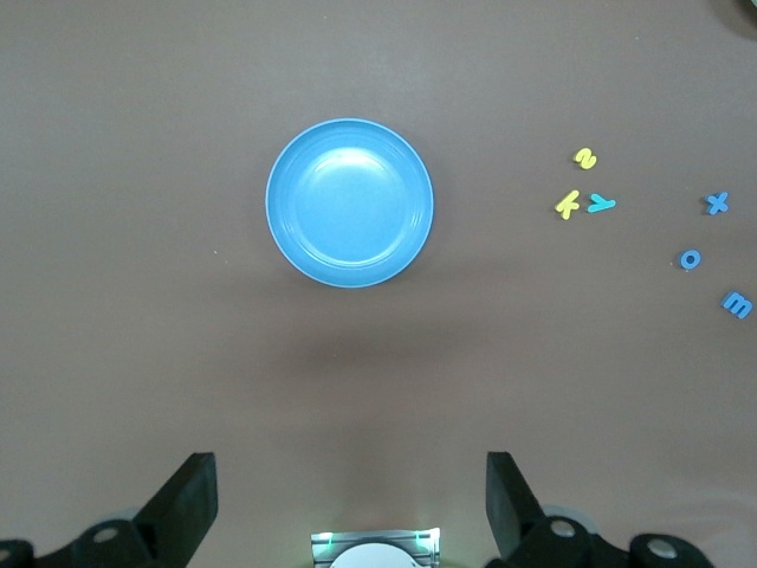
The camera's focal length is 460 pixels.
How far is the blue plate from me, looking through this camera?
Approx. 558 mm

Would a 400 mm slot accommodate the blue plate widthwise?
Yes

